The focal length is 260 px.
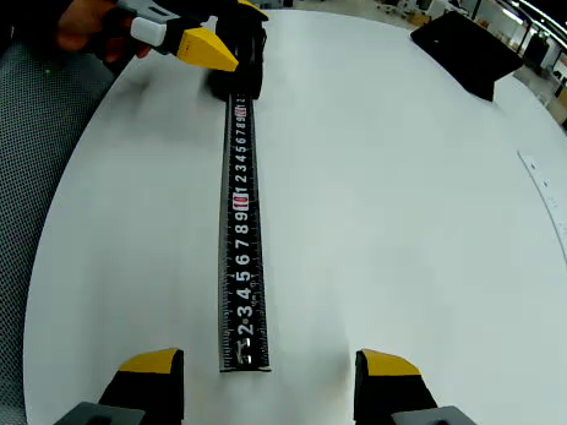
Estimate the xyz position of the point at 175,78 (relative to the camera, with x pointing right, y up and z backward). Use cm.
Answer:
(-12.9, 16.5, -26.7)

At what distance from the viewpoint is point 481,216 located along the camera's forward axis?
0.588ft

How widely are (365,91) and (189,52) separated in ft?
0.63

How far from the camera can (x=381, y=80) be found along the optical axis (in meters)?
0.28

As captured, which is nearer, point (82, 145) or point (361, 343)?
point (361, 343)

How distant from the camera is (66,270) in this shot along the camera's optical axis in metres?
0.14

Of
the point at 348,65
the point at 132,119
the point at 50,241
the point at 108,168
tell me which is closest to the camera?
the point at 50,241

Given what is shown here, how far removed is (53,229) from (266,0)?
1.24 meters

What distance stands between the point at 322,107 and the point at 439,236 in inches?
6.31

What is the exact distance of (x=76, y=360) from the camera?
107 mm

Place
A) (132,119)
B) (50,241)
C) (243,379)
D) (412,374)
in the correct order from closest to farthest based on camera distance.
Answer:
(412,374) < (243,379) < (50,241) < (132,119)

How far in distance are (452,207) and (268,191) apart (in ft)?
0.49

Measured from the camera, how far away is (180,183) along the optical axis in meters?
0.18

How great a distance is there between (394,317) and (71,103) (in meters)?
0.41

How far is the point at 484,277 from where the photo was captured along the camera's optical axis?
15.2 centimetres

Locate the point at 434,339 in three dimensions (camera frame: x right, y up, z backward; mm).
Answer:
(98, -80, -131)

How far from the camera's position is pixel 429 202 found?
18.3 centimetres

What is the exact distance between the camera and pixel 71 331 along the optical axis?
0.383 feet

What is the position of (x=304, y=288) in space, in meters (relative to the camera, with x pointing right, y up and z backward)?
(0.012, -0.044, -0.147)

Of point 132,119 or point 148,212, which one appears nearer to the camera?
point 148,212

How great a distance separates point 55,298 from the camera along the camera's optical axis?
12.6cm

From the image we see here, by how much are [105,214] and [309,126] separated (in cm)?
18.6

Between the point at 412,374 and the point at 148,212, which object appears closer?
the point at 412,374
